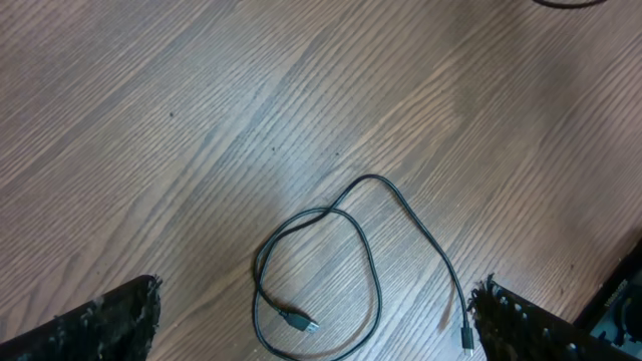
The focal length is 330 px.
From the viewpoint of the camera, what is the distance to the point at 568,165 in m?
0.425

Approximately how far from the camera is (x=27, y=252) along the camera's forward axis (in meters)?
0.318

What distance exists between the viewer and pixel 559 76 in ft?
1.394

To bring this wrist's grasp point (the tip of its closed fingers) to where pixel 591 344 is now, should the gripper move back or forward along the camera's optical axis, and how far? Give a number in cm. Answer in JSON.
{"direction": "back", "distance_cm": 3.5}

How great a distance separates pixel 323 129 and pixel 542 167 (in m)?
0.290

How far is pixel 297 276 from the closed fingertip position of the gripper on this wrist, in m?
0.279

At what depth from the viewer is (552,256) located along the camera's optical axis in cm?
41.9

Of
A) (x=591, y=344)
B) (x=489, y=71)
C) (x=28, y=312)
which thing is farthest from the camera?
(x=489, y=71)

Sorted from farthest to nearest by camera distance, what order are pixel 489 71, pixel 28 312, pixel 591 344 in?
pixel 489 71
pixel 28 312
pixel 591 344

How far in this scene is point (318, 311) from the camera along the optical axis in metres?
0.367

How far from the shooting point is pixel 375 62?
382mm

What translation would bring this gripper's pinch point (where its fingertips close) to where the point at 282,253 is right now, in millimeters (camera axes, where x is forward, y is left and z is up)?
(265, 43, -46)

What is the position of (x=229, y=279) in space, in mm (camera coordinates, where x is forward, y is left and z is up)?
(350, 100, -106)

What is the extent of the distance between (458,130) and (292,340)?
315mm

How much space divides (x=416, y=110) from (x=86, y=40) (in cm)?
36.4

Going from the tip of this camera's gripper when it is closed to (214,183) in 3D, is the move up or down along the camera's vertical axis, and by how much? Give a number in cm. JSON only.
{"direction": "up", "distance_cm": 3.1}

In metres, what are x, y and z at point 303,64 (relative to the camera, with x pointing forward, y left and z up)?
(0.367, 0.022, 0.131)

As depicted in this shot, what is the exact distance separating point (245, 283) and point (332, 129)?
195 mm

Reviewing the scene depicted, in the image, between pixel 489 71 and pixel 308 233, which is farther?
pixel 489 71

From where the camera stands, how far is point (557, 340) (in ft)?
0.208

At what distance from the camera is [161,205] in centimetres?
34.0

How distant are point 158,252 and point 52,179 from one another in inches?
4.94

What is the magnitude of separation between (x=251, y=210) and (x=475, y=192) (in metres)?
0.272

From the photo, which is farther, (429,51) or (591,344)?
(429,51)

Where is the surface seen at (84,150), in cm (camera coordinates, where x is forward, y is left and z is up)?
(32.8, 24.1, 3.0)

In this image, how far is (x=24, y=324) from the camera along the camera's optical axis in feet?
1.038
